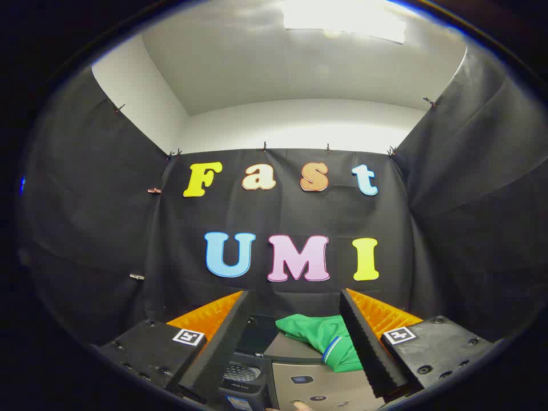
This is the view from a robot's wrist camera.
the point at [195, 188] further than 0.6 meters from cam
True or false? True.
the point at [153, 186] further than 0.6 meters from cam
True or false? True.
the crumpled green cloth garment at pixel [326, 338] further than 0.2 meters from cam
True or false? True.
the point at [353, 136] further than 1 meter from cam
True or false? True.
